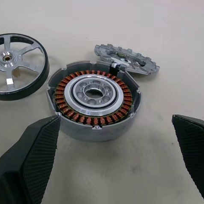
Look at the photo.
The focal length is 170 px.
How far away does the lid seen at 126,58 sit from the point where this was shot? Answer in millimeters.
Approximately 196 millimeters.
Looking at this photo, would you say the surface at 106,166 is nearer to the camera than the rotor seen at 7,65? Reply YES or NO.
YES.
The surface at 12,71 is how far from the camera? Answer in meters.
Approximately 0.163 meters.
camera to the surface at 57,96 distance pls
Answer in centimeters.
Approximately 15.6 centimeters.
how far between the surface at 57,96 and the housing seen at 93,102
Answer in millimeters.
Approximately 34 millimeters.
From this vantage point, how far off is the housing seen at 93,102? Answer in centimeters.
Approximately 15.8 centimeters.
